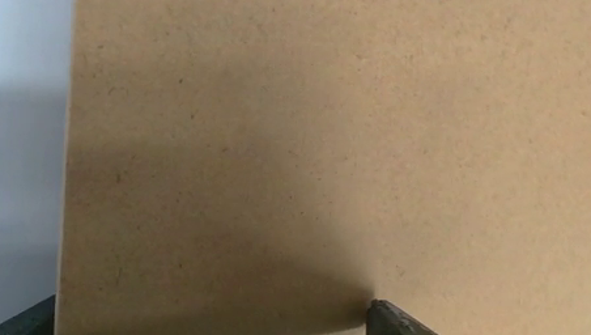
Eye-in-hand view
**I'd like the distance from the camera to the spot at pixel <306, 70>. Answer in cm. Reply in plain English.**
Close to 11.7 cm.

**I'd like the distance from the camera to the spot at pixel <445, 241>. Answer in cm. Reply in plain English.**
Close to 16.3 cm.

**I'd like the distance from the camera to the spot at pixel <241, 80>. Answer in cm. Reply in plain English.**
Close to 11.0 cm.

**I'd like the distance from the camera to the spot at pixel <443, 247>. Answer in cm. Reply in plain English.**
Close to 16.4 cm.

